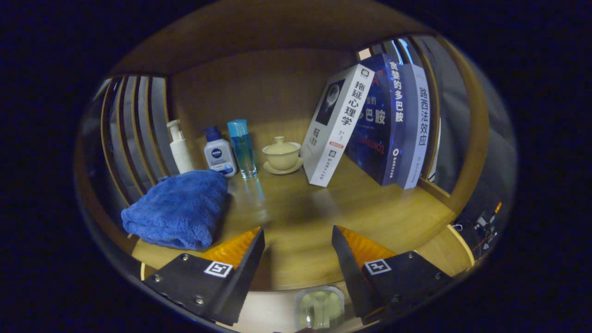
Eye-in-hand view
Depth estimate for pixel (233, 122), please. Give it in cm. About 26.1 centimetres.
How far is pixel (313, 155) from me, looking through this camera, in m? About 0.280 metres from the camera.
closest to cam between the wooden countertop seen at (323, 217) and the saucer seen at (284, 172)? The wooden countertop is nearer the lens.
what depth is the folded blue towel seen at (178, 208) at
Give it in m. It's about 0.136 metres away.
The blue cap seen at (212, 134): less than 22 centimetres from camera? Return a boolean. False
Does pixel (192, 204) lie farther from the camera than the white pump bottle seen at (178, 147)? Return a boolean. False
